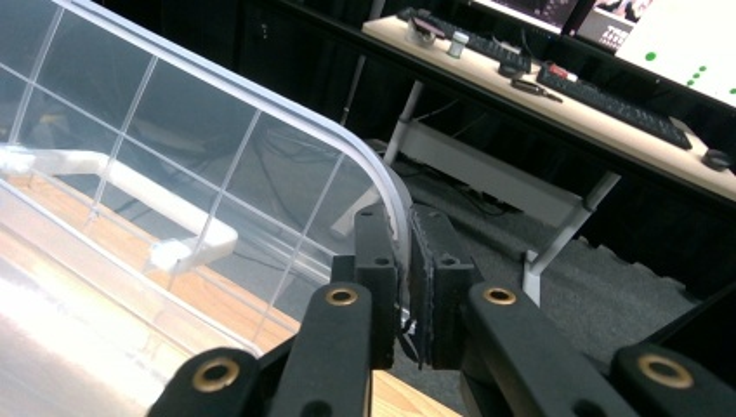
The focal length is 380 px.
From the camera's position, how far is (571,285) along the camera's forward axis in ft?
5.34

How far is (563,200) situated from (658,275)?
0.91m

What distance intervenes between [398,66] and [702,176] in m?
0.73

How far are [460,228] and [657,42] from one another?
0.93m

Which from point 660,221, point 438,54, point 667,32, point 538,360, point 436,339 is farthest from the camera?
point 660,221

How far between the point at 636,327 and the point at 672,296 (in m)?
0.44

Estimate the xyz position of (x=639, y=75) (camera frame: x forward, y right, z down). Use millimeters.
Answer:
(1135, 826, -403)

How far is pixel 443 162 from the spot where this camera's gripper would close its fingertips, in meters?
1.46

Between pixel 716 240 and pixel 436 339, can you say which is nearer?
pixel 436 339

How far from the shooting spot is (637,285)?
1775 mm

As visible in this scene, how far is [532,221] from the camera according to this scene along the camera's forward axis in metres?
1.92

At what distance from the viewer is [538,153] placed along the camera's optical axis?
5.469 ft

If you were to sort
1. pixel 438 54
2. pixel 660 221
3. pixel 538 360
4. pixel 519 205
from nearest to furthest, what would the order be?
pixel 538 360
pixel 438 54
pixel 519 205
pixel 660 221

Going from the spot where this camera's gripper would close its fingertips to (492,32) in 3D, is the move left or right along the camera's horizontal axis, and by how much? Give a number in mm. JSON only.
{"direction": "right", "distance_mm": 415}

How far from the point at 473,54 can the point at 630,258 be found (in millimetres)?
1412

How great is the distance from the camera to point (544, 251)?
1.51 meters

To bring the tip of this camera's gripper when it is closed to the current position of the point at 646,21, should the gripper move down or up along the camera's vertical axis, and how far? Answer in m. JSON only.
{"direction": "up", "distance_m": 0.539}

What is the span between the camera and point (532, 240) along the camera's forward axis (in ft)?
5.86

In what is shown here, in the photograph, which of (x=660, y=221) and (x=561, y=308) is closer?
(x=561, y=308)

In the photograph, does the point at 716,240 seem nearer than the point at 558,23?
No

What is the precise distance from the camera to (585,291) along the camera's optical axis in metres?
1.63

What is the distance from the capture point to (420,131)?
1.49 meters

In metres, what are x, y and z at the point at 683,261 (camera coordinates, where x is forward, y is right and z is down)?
(1.745, 1.472, 0.247)

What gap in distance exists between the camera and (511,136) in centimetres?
166.6

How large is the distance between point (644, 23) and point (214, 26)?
4.884 feet

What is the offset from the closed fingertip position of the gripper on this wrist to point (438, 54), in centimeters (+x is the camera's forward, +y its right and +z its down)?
(83.8, 17.1, -39.4)

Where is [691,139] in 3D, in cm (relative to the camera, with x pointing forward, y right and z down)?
(110.6, 95.9, -20.3)
